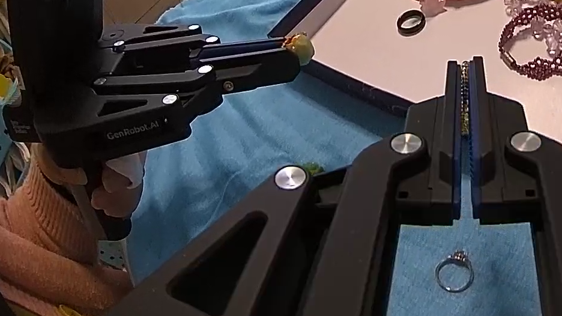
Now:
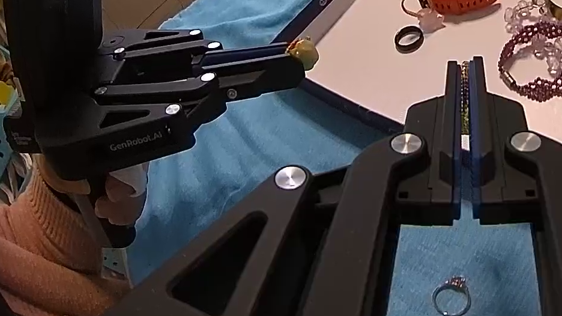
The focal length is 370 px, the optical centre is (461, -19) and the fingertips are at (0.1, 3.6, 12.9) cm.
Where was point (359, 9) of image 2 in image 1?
out of view
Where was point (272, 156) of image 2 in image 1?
[275, 137]
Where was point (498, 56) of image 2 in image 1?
[498, 38]
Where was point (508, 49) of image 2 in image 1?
[508, 31]
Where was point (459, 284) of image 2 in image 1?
[461, 258]
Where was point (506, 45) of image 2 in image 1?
[506, 26]
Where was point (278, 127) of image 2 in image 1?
[281, 108]
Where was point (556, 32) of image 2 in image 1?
[554, 14]
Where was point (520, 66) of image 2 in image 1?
[520, 47]
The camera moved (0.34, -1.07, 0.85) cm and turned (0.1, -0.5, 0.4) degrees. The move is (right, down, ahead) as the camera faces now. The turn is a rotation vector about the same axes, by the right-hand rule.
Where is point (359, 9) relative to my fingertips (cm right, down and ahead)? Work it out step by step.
Same point in image 1: out of view, so can't triangulate
Estimated depth ~ 32.4 cm
Right of the camera ~ -9.2 cm
Down from the camera ~ 2.6 cm
Offset = (right, down, depth) - fingertips = (-9.2, 2.6, 32.4) - (0.1, 3.6, 12.9) = (-9.3, -1.0, 19.5) cm
If I closed now, would that point be between the fingertips? no
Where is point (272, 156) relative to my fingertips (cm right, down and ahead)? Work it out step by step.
Same point in image 1: (275, 137)
Lens distortion: too large to triangulate
Estimated depth ~ 21.3 cm
Right of the camera ~ -13.2 cm
Down from the camera ~ 12.3 cm
Offset = (right, down, depth) - fingertips = (-13.2, 12.3, 21.3) - (0.1, 3.6, 12.9) = (-13.3, 8.7, 8.4) cm
If I closed now, would that point be between the fingertips? no
